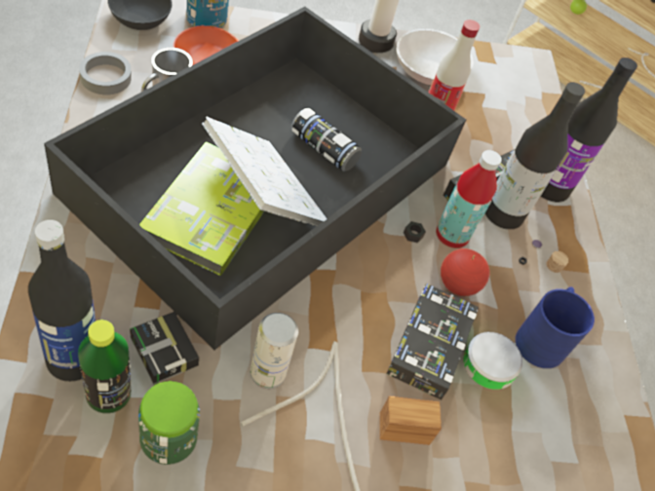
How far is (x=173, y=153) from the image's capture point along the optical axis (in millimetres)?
1345

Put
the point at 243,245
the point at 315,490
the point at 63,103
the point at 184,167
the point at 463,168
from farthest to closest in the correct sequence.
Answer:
the point at 63,103, the point at 463,168, the point at 184,167, the point at 243,245, the point at 315,490

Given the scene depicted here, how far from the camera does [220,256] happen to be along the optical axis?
3.913 ft

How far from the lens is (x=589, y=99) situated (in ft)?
4.254

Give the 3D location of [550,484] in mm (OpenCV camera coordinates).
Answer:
(318, 342, 1096)

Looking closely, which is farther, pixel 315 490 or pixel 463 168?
pixel 463 168

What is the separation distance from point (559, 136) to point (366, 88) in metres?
0.411

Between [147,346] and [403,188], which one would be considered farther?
[403,188]

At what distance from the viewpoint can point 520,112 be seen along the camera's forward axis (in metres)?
1.585

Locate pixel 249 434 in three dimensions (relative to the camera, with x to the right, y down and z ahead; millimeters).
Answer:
(-110, 266, 1057)

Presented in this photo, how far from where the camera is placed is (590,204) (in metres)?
1.458

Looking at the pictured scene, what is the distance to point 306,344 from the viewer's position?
1162mm

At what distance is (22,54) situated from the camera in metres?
2.567

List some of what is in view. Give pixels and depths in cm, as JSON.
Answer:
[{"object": "box", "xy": [433, 342], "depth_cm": 116.0}, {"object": "bottle", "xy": [469, 202], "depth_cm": 123.8}]

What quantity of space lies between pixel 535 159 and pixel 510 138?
0.298 m

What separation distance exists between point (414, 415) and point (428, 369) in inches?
3.71

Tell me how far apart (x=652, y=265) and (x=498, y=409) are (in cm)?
155.9

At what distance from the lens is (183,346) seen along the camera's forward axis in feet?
3.581
